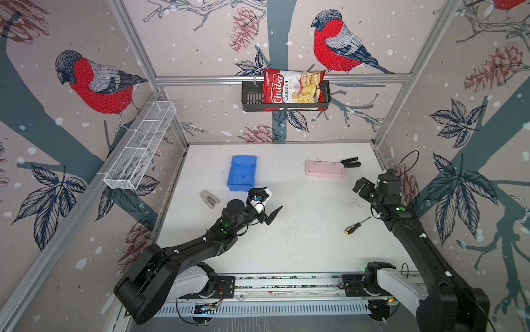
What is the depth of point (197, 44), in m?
0.855
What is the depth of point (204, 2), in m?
0.750
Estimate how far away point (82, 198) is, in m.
0.583
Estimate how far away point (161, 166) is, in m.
1.030
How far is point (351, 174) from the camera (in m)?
1.081
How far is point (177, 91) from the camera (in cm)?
100.8
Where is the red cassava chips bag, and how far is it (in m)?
(281, 86), 0.885 m
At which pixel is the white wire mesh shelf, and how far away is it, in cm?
(142, 140), 81.4 cm
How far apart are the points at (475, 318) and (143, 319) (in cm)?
65.2
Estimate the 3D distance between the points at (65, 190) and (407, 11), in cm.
129.3
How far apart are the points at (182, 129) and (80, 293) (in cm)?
83.6
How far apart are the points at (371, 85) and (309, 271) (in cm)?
90.1
